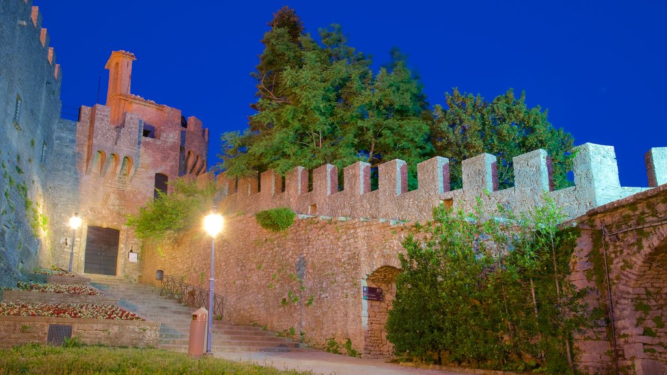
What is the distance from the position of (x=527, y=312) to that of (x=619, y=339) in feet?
4.24

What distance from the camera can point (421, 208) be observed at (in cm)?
1366

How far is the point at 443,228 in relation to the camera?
10359 millimetres

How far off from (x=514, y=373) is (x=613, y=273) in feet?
6.50

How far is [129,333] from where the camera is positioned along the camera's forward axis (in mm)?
11141

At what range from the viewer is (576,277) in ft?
27.6

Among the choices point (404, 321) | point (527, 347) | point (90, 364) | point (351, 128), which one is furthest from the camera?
point (351, 128)

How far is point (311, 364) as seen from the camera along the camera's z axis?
1039 cm

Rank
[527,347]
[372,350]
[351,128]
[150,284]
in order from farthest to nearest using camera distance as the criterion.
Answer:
[150,284] → [351,128] → [372,350] → [527,347]

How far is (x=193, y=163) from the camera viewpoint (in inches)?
992

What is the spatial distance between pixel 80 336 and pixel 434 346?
20.5 feet

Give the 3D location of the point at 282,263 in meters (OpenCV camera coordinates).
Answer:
(-1.29, 1.91, 14.92)

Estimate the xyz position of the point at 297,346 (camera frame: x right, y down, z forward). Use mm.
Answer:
(-836, 3682, 13703)

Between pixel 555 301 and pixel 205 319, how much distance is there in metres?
5.70

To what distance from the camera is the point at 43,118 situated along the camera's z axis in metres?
19.4

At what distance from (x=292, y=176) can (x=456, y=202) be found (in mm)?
5801

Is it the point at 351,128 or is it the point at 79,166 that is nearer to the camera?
the point at 351,128

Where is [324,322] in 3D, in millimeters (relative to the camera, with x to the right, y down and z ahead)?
(-213, 3043, 13344)

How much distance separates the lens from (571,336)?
27.1ft

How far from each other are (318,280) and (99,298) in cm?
500

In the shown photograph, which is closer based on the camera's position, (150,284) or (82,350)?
(82,350)

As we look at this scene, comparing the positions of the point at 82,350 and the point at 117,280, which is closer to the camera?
the point at 82,350

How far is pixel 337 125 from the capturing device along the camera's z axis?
57.3 ft
